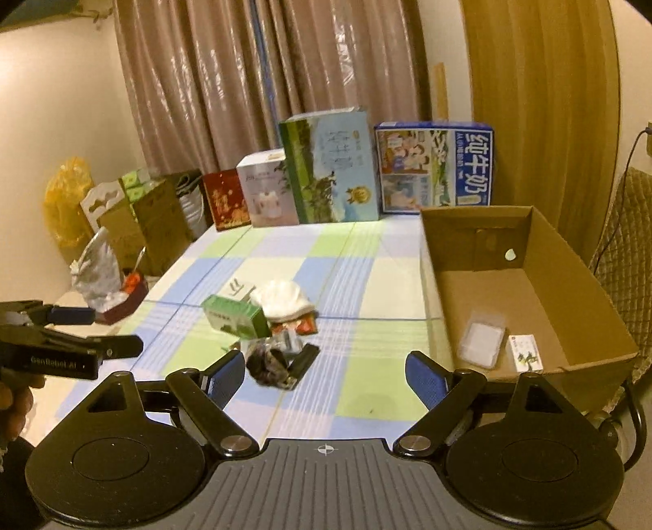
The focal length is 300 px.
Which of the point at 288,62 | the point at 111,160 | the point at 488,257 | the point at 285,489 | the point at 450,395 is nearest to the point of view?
the point at 285,489

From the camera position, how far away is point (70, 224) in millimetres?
1175

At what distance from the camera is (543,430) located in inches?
2.04

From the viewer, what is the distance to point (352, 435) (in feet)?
1.045

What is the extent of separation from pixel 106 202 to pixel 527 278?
1.807 meters

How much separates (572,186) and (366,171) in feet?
2.024

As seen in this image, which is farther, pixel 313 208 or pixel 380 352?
pixel 313 208

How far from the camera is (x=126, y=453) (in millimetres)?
46

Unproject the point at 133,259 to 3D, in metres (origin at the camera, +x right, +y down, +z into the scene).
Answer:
(-0.881, -0.102, 1.214)

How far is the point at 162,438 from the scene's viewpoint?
0.053 metres

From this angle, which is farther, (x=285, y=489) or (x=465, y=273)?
(x=465, y=273)

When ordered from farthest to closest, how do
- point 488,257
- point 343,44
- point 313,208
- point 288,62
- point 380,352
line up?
point 288,62
point 343,44
point 313,208
point 488,257
point 380,352

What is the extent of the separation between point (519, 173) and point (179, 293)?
2.931 feet

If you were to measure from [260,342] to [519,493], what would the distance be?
0.423 m

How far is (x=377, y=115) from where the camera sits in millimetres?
1371

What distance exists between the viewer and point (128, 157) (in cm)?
169.2

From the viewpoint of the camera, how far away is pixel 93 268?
3.407ft

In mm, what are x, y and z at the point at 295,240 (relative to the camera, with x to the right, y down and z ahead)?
(-68, -98, 713)

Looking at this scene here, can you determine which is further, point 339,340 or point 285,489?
point 339,340

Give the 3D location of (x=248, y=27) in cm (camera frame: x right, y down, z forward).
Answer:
(-39.2, -131.1, 113.1)

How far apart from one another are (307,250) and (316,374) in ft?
1.086

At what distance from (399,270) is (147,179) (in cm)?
142.9

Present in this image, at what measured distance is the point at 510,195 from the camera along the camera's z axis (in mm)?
702
